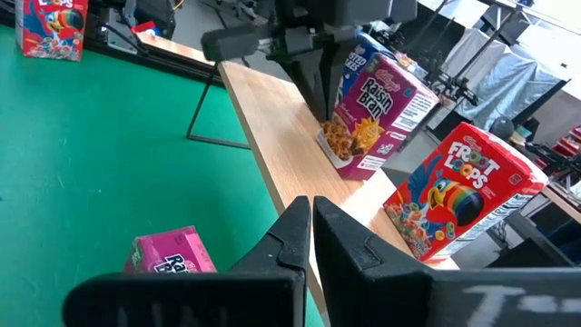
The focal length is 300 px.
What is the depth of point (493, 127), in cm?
344.7
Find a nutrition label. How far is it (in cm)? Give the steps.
Location: (420, 104)
Opposite edges: (401, 129), (426, 97)
Apparent size = √((426 - 401)² + (129 - 97)²) = 41 px
Real size ≈ 3.8 cm
Distance from the camera = focal length · real size / apparent size = 300 · 3.8 / 41 = 27.8 cm
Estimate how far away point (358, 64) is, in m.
0.327
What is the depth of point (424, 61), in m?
3.530
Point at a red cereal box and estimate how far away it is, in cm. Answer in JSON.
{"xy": [477, 180], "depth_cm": 24.8}
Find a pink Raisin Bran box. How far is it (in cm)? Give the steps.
Location: (388, 103)
Opposite edges: (332, 163), (409, 73)
Apparent size = √((409 - 332)² + (163 - 73)²) = 118 px
Real size ≈ 12.3 cm
Distance from the camera = focal length · real size / apparent size = 300 · 12.3 / 118 = 31.3 cm
